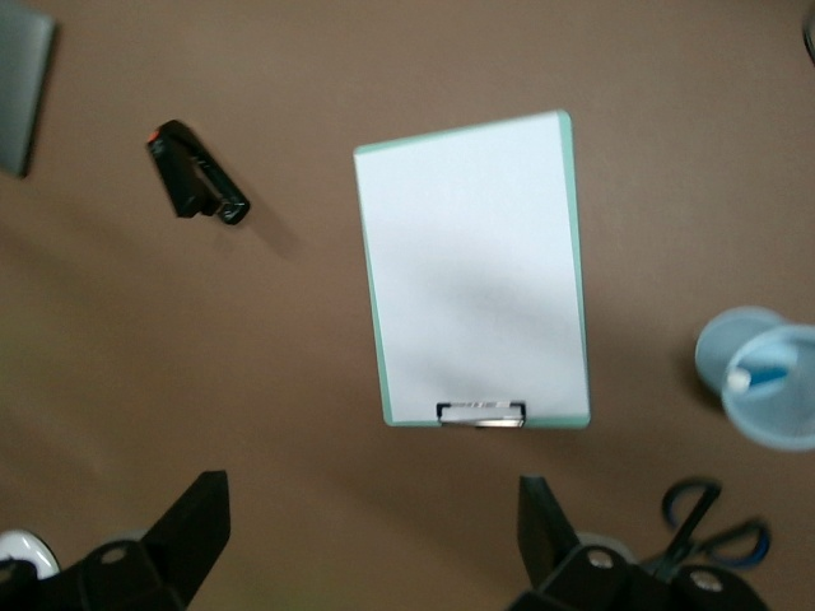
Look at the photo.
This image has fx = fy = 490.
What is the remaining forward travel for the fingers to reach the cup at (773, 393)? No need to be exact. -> Around 27 centimetres to go.
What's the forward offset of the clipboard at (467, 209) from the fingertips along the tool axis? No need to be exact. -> Looks like 35 centimetres.
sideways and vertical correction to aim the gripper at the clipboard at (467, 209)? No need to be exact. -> Shift 7 centimetres to the right and 12 centimetres up.
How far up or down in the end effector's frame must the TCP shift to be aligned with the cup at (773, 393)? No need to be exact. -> The up/down move of the end effector in its own frame that lines it up with the cup at (773, 393) is 5 centimetres down.
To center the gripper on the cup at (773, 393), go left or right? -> The answer is right.
